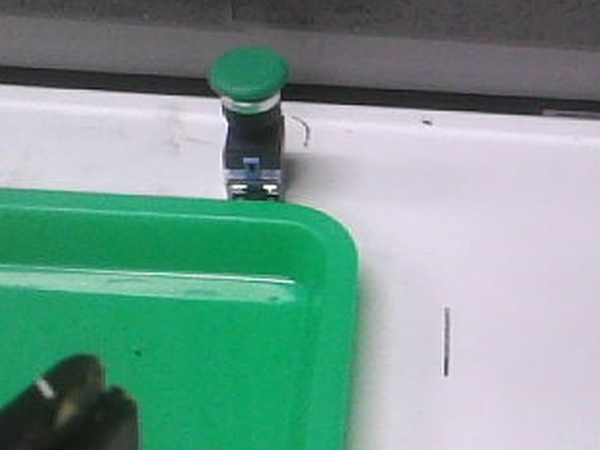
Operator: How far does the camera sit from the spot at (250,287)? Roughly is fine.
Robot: approximately 18 inches
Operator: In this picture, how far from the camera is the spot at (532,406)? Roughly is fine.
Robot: approximately 16 inches
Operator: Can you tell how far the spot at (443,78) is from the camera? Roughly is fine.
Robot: approximately 22 inches
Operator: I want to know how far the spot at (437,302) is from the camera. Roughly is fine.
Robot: approximately 18 inches
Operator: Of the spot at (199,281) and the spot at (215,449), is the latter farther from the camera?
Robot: no
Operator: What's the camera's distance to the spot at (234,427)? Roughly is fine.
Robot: approximately 16 inches
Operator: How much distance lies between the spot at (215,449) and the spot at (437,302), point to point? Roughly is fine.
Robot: approximately 5 inches
